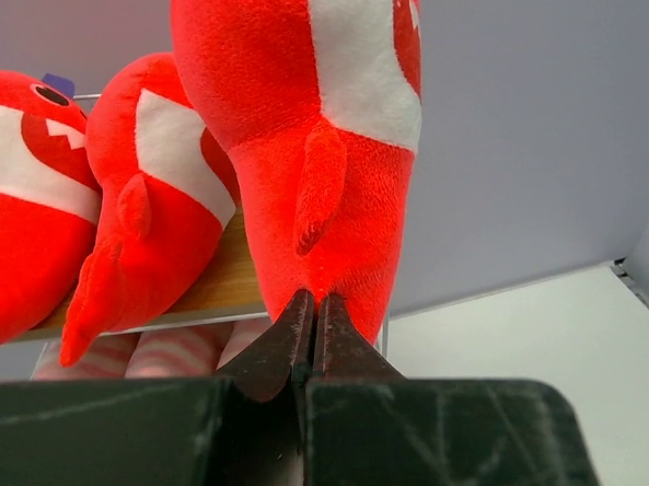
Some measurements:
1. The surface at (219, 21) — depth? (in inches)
It's about 4.9 inches away.
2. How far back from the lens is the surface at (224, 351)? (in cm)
Somewhere near 35.5 centimeters.
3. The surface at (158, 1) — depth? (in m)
I'd say 0.377 meters.
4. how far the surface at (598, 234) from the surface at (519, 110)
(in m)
Approximately 0.356 meters.
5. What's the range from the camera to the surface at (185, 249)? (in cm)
About 26.0 centimeters.
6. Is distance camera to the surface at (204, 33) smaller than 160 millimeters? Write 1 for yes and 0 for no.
1
